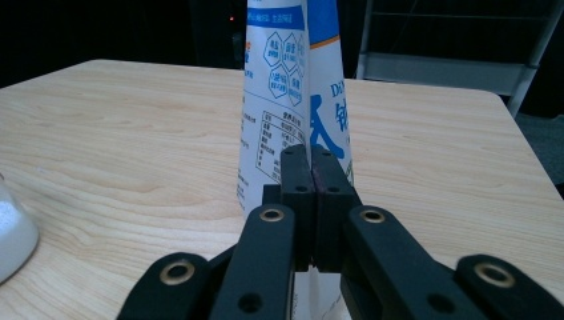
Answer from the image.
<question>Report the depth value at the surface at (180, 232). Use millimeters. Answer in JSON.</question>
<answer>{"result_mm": 218}</answer>
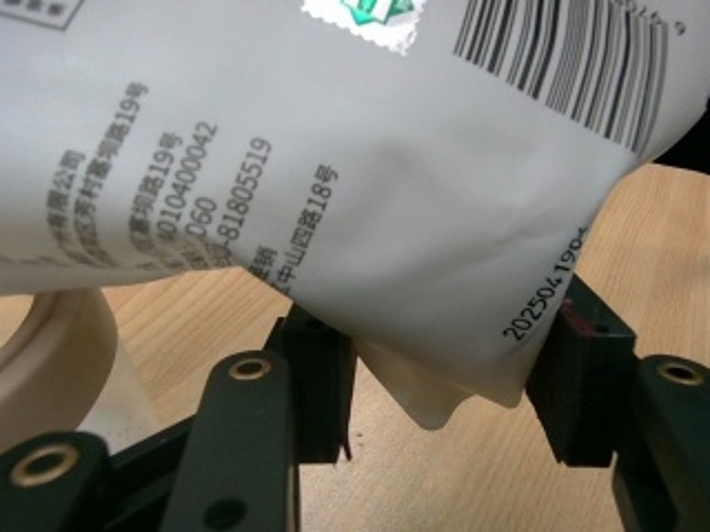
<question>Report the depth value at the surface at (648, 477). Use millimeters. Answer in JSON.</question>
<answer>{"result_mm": 64}</answer>
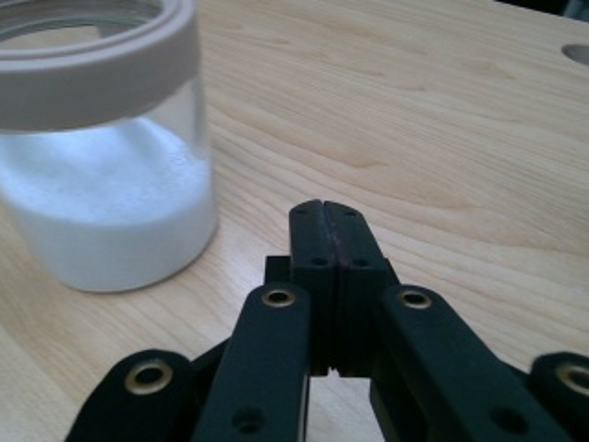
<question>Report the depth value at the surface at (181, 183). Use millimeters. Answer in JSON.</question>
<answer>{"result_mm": 140}</answer>
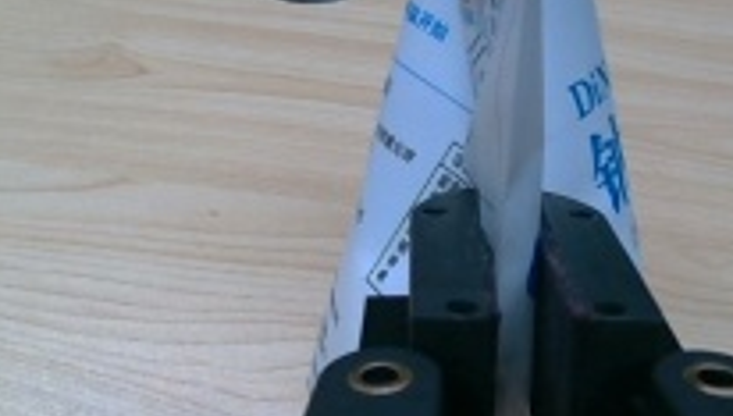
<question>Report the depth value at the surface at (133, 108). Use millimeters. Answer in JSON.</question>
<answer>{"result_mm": 294}</answer>
